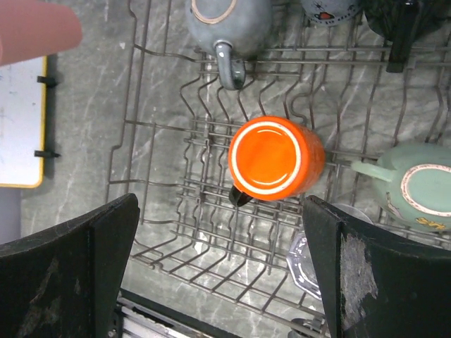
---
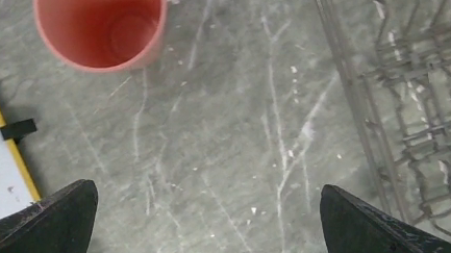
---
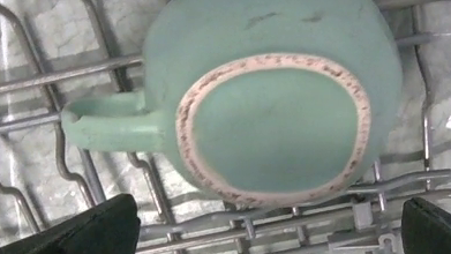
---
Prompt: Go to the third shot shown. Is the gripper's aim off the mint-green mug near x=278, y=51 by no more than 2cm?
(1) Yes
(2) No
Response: 2

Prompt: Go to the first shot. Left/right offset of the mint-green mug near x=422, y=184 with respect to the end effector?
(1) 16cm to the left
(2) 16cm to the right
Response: 2

